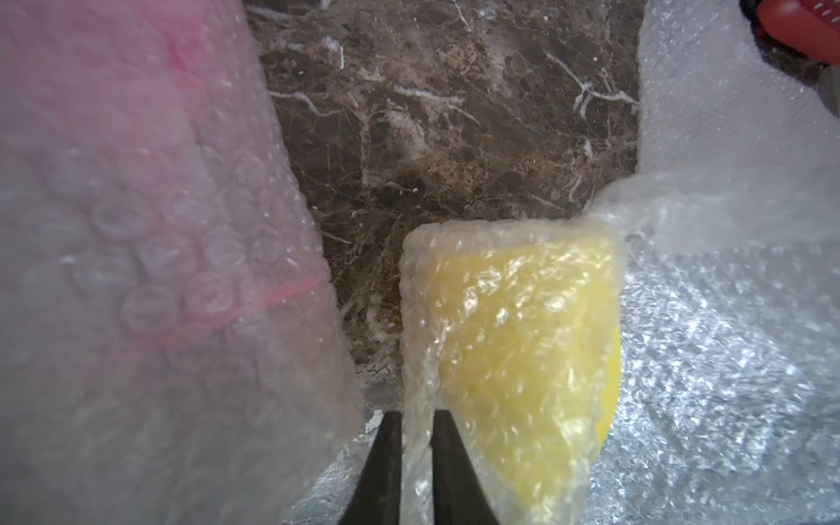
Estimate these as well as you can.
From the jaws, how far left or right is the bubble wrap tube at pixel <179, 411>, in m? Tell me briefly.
I'd say 0.052 m left.
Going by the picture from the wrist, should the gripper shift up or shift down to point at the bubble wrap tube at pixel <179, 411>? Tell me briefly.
Nudge it up.
